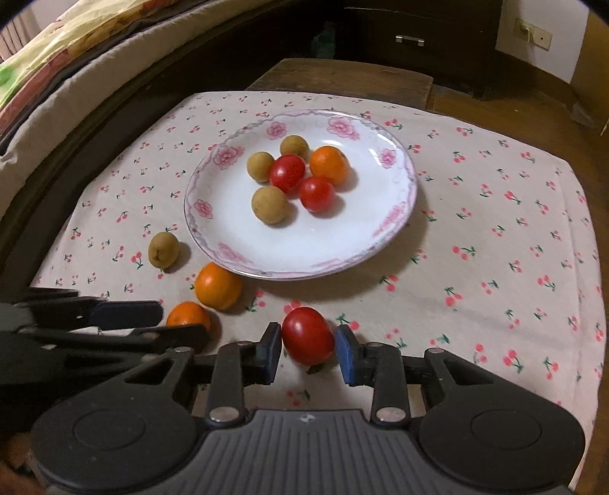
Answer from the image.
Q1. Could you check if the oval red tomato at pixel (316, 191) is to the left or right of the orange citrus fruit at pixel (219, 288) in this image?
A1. right

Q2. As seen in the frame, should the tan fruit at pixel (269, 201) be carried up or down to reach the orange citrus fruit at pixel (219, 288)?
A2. down

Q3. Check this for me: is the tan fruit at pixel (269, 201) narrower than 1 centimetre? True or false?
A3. false

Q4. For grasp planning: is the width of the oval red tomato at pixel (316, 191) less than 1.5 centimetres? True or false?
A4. false

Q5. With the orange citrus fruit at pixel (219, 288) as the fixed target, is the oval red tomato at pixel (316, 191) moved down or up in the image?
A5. down

